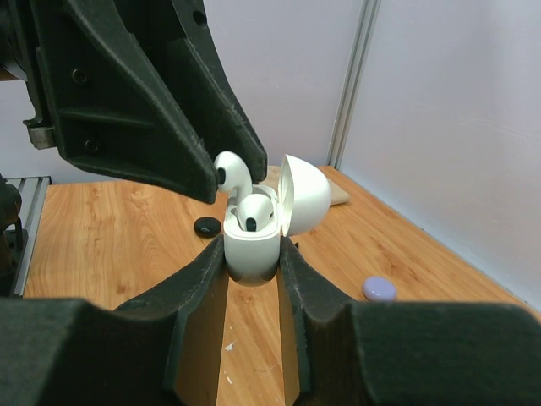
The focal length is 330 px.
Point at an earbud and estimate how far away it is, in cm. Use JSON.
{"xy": [256, 209], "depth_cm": 12.1}
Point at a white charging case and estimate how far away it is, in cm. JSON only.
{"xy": [301, 203], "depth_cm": 11.1}
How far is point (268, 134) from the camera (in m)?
0.864
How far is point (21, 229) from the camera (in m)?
0.511
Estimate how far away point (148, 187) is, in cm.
71.3
